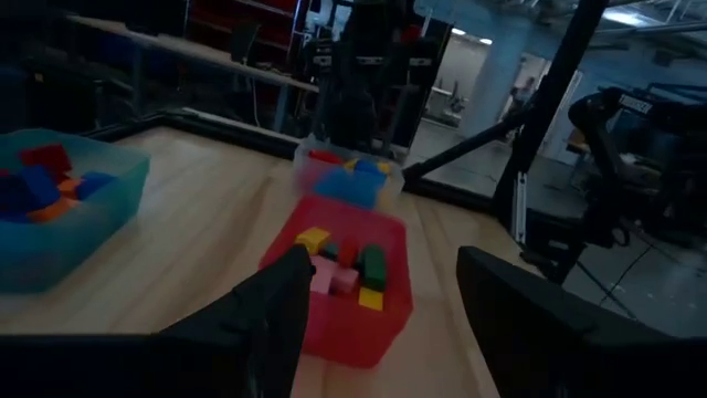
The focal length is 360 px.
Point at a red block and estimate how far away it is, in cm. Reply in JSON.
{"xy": [347, 258], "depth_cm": 37.4}
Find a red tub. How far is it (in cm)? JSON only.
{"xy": [351, 331], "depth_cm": 28.0}
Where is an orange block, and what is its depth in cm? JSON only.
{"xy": [70, 184], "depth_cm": 36.1}
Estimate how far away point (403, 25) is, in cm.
51.1
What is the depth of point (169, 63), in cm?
378.0
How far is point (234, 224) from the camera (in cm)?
44.9
